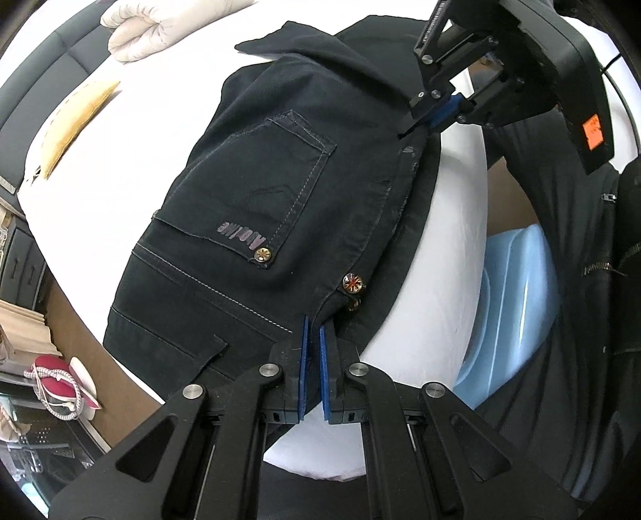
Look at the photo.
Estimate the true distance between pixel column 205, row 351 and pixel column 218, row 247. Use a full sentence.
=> Taking depth into account, pixel column 205, row 351 and pixel column 218, row 247 are 6.3cm apart.
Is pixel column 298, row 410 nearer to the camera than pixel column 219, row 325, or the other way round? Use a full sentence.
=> Of pixel column 219, row 325 and pixel column 298, row 410, the lower depth value goes to pixel column 298, row 410.
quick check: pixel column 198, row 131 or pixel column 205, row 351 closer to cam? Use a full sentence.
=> Of pixel column 198, row 131 and pixel column 205, row 351, nearest the camera position is pixel column 205, row 351.
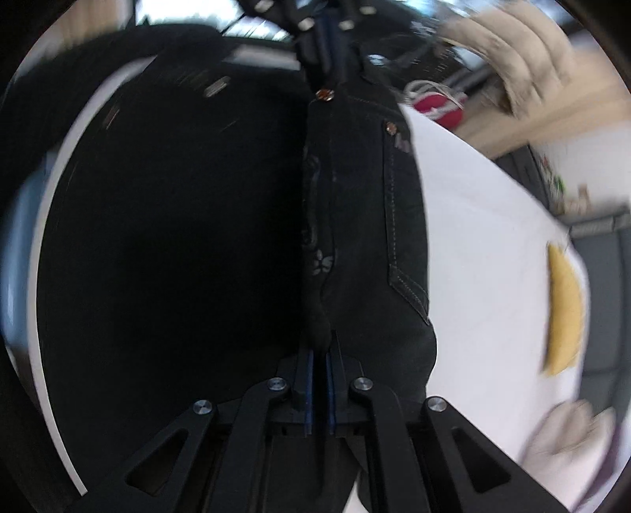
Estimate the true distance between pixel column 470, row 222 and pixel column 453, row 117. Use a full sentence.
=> Taking depth into account, pixel column 470, row 222 and pixel column 453, row 117 are 106.8cm apart.
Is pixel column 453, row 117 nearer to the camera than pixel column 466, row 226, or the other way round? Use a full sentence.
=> Of pixel column 466, row 226 and pixel column 453, row 117, the lower depth value goes to pixel column 466, row 226.
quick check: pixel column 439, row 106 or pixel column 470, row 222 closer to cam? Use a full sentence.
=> Of pixel column 439, row 106 and pixel column 470, row 222, nearest the camera position is pixel column 470, row 222.
